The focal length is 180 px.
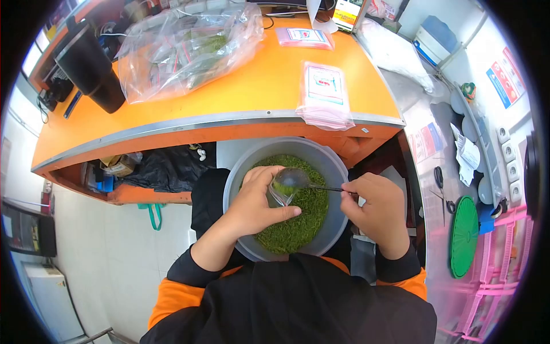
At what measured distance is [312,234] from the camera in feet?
1.282

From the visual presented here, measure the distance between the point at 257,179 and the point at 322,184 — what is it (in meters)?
0.220

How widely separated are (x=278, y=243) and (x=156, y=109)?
0.374 metres

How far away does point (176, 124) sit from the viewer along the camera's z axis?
260 millimetres

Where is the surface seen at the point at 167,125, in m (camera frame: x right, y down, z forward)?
(-0.176, -0.087, 0.259)

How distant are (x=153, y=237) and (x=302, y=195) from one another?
3.744 ft

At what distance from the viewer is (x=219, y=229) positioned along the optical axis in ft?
0.772

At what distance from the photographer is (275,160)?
450 millimetres

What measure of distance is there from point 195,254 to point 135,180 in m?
1.026

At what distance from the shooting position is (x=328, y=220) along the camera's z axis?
401mm

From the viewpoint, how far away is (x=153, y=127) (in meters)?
0.261

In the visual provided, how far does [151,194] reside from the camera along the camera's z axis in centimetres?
92.7

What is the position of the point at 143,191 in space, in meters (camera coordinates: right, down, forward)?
(-0.813, 0.103, 0.919)

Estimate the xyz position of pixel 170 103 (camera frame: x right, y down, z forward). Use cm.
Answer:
(-17.5, -12.7, 25.8)

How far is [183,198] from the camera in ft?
2.978

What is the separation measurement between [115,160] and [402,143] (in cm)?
129.1

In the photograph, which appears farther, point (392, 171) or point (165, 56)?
point (392, 171)

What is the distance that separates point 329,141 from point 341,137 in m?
0.029

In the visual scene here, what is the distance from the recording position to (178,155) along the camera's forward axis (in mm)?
999
